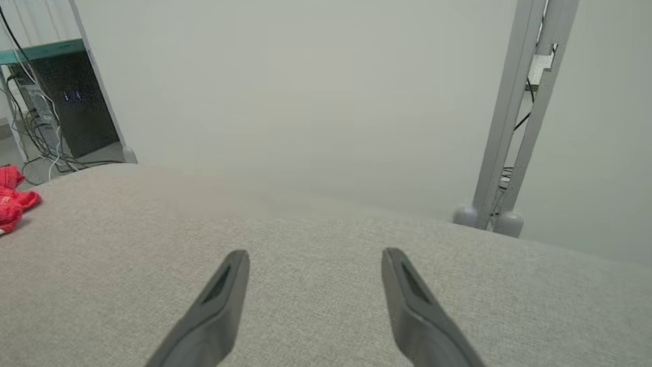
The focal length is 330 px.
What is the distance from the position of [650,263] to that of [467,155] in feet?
1.072

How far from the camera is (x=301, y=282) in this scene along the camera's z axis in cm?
25.2

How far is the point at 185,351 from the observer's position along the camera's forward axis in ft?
0.212

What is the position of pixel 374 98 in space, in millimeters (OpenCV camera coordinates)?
(84, -146, 611)

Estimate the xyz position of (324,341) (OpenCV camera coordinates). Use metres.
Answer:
(-0.001, 0.100, 0.201)

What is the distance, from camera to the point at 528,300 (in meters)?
0.236

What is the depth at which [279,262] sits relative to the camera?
10.90 inches

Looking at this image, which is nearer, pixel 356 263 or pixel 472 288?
pixel 472 288

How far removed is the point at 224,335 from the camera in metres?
0.076

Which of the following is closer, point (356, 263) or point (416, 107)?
point (356, 263)

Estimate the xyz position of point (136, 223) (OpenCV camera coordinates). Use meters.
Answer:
(-0.206, 0.042, 0.346)

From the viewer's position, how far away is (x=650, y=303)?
23.6cm

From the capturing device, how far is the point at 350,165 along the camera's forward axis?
688 millimetres

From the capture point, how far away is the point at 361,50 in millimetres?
590

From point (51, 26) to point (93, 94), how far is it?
3.195 feet

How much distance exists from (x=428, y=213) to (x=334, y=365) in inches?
19.99

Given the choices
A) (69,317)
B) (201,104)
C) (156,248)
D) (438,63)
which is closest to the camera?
(69,317)

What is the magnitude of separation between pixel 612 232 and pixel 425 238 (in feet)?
1.341

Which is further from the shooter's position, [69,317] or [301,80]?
[301,80]

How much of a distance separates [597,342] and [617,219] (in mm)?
420

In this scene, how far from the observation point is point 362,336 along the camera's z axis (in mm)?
204

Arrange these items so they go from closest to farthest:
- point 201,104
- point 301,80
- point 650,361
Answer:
1. point 650,361
2. point 301,80
3. point 201,104

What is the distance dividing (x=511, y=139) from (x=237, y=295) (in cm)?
56.8
